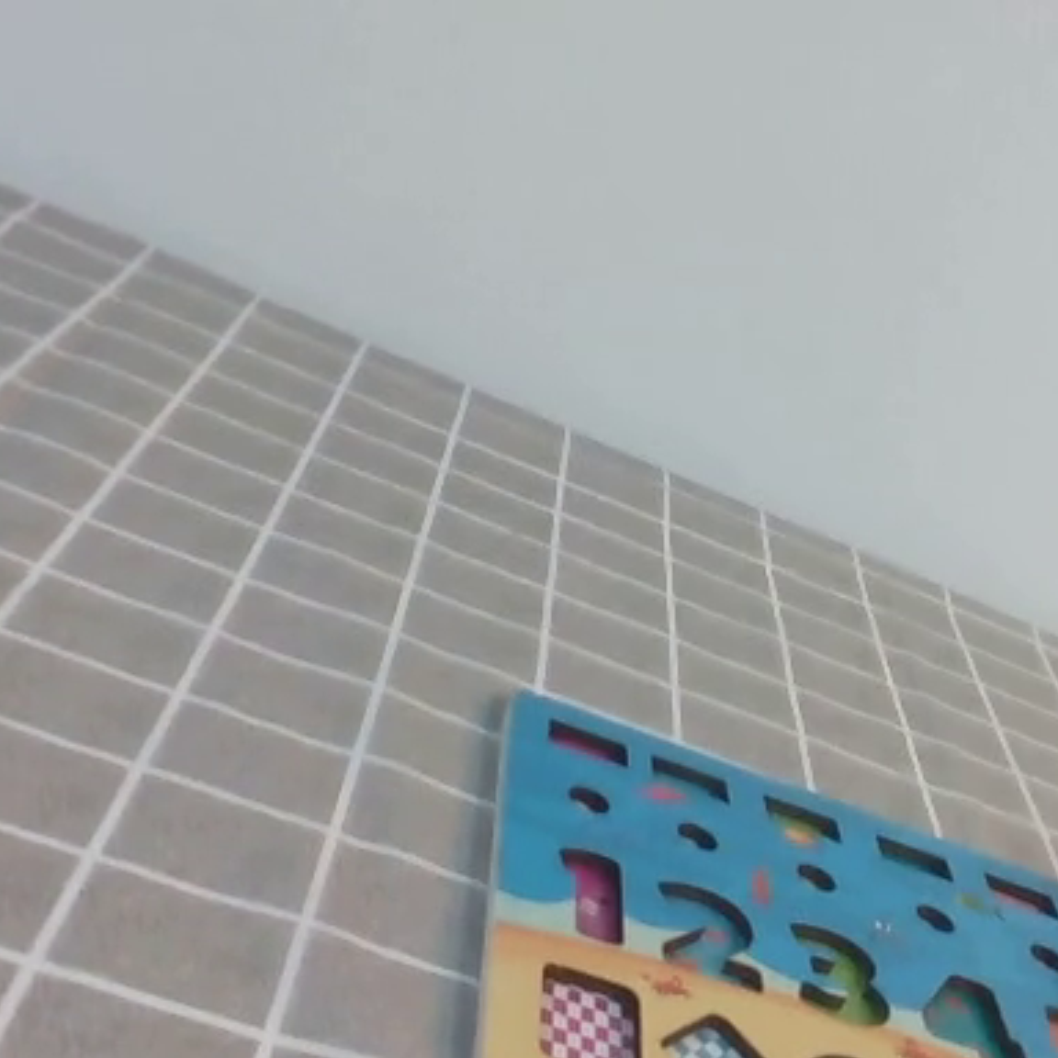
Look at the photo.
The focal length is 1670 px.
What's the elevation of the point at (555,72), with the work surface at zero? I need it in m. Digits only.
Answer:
0.138
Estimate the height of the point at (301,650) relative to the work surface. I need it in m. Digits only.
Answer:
0.000
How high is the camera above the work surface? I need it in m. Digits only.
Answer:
0.222
